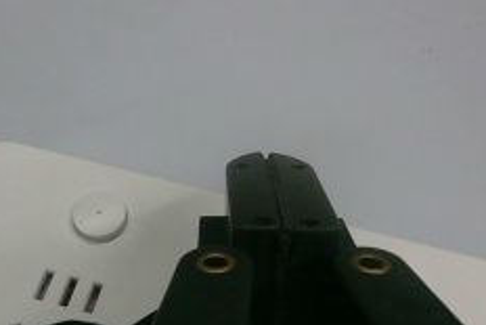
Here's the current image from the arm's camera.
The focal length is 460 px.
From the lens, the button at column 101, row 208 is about 124 mm away.
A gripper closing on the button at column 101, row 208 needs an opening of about 14 mm.
